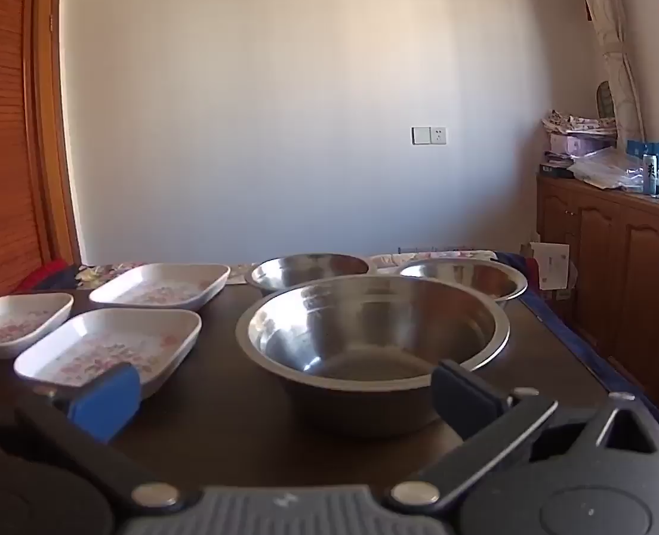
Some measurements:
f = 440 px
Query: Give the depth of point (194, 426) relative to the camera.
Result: Roughly 250 mm.
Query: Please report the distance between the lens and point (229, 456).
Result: Estimated at 224 mm.
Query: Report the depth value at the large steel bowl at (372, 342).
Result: Maybe 335 mm.
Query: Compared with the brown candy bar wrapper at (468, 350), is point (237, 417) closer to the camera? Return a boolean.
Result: I can't answer that: there isn't a brown candy bar wrapper in the photo.
